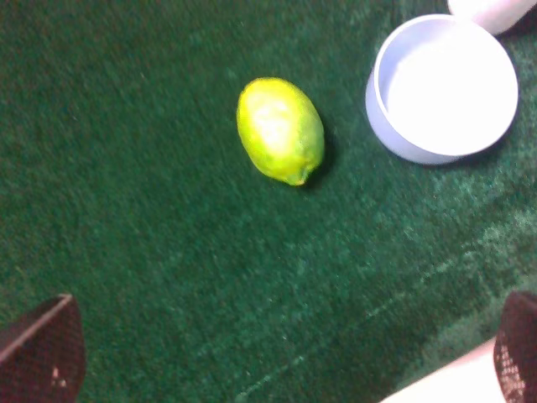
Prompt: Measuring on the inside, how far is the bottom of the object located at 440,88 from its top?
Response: approximately 4.0 cm

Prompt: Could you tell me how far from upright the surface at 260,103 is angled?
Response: approximately 68°

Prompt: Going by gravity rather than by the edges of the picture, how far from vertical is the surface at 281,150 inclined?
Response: approximately 62°

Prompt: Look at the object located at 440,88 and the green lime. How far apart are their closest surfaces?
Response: approximately 4.8 cm

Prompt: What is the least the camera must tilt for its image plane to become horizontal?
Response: approximately 11°

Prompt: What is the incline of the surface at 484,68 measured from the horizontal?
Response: approximately 65°

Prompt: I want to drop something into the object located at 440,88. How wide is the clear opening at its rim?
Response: approximately 10.9 cm

